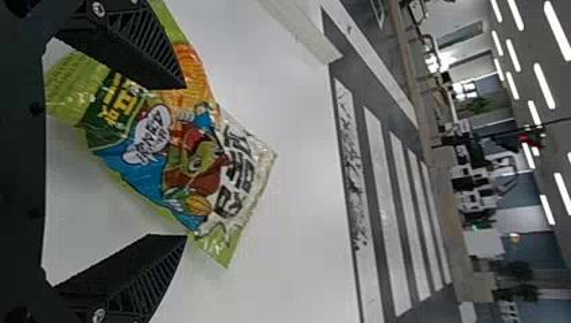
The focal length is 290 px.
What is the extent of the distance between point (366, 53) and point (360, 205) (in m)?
2.553

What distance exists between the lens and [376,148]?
344.9cm

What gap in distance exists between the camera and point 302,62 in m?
0.623

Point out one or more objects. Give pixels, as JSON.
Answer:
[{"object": "snack bag", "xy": [195, 155]}]

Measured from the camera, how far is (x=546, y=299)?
442.35 inches

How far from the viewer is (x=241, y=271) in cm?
35.0

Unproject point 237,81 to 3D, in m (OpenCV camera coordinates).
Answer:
(-0.077, -0.117, 0.431)

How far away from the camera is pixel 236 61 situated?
44.1cm

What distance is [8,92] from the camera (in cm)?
10.8

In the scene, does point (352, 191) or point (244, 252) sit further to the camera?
point (352, 191)

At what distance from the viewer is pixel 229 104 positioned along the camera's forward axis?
0.402 m

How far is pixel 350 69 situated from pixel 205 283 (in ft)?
11.124

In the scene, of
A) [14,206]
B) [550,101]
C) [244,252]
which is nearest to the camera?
[14,206]

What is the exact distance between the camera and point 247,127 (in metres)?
0.422

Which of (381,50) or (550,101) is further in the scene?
(550,101)

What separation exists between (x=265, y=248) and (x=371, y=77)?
402.7 centimetres

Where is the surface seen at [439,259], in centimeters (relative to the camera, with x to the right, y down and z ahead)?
(253.7, 168.0, 493.0)

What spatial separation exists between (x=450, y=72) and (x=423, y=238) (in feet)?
36.721
